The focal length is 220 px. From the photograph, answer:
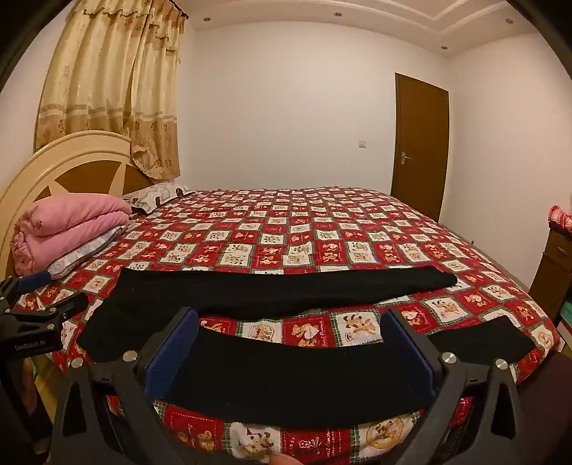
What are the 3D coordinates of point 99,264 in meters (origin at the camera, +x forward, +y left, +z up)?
(0.524, 0.619, -0.061)

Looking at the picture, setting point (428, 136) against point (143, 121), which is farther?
point (428, 136)

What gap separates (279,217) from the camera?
0.975 metres

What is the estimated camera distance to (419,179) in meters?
2.413

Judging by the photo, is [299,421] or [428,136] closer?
[299,421]

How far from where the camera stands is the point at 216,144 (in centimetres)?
222.6

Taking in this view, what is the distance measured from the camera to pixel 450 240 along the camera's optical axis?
0.743 meters

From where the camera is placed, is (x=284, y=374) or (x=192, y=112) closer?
(x=284, y=374)

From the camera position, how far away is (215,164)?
2.317 m

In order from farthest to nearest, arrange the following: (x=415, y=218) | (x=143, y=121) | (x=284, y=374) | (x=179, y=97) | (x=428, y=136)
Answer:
(x=428, y=136) → (x=179, y=97) → (x=143, y=121) → (x=415, y=218) → (x=284, y=374)

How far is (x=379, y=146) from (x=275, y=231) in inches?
86.44

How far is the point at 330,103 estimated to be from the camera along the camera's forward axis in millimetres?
2097

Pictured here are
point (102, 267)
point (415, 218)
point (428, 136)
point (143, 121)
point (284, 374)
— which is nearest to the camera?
point (284, 374)

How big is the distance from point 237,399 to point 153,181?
5.817ft

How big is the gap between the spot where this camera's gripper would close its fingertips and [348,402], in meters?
0.213

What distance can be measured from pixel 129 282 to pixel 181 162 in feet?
7.045

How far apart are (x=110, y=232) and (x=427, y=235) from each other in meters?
1.309

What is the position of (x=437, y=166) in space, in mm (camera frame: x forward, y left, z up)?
(2330, -2017, 1065)

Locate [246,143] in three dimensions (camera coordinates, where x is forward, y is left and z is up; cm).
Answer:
(224.9, 46.8, 113.4)

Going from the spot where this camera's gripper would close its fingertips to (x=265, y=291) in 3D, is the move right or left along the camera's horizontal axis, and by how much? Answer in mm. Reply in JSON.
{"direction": "left", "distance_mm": 50}

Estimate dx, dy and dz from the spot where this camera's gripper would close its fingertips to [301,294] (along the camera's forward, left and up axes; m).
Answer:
(0.315, -0.027, -0.063)

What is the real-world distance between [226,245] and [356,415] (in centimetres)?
59.6

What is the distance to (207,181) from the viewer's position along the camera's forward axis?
2.393m

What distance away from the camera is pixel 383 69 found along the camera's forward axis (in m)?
1.875

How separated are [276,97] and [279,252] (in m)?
2.165

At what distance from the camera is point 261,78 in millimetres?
1938

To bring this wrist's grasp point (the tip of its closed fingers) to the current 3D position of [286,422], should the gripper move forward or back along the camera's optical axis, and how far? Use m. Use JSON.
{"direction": "forward", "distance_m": 0.085}
